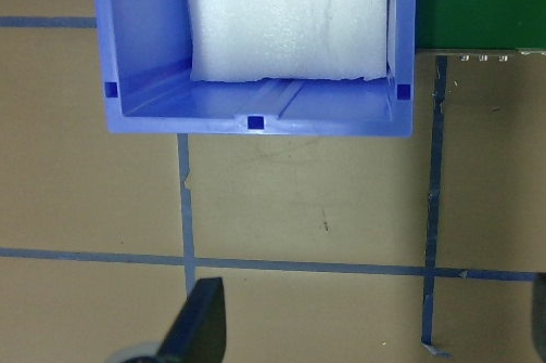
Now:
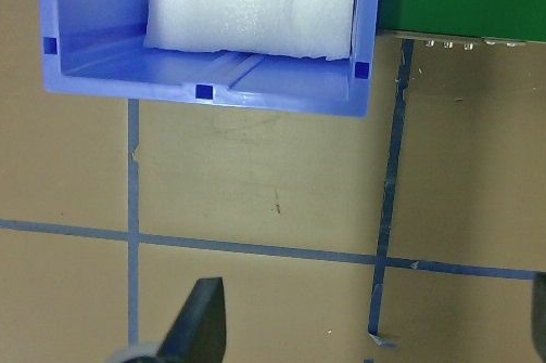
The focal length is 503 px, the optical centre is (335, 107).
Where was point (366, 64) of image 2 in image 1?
[407, 85]
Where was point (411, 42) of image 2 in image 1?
[446, 58]
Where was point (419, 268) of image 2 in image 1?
[468, 276]
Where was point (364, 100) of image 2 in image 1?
[407, 120]
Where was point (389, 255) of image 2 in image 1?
[437, 265]
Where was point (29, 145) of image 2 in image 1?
[88, 180]
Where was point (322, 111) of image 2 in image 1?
[368, 133]
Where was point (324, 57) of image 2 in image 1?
[361, 78]
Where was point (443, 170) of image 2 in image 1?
[485, 179]
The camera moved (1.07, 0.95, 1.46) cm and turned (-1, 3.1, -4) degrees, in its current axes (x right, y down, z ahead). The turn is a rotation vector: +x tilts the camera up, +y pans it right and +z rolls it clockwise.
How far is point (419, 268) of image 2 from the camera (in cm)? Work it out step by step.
Same point in image 1: (468, 276)
Lens distortion: small
With the camera's turn undone = (468, 276) rotated by (1, -3.1, 4) degrees = (427, 272)
Parallax in x = 427 − 419 = 8 px, too small to triangulate
Depth by eye ≈ 48.5 cm
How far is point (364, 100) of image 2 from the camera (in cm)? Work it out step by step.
Same point in image 1: (407, 120)
Lens distortion: small
With the camera's turn undone = (407, 120) rotated by (1, -3.1, 4) degrees = (379, 115)
Parallax in x = 379 − 364 = 15 px
Pixels from centre = 379 − 335 = 44 px
Depth = (focal length × move right − pixels from centre × move ahead) / parallax = (503 × 1.07 − 44 × 1.46) / 15 = (538.21 − 64.24) / 15 = 473.97 / 15 = 31.6 cm
